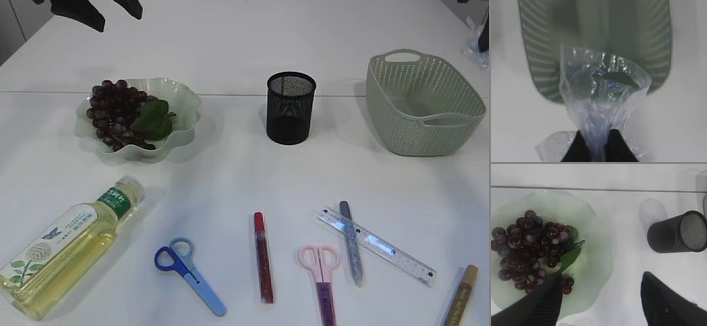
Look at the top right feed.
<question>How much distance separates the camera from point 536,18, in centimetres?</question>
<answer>Roughly 30.6 cm.</answer>
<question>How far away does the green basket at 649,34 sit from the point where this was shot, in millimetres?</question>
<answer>Roughly 329 mm.</answer>
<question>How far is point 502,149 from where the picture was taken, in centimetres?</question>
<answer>Roughly 34.7 cm.</answer>
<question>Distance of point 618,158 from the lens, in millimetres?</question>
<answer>Roughly 88 mm.</answer>
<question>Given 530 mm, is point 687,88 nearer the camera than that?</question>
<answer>Yes.</answer>
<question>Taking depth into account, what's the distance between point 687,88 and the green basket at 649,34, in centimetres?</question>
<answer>Roughly 9.1 cm.</answer>
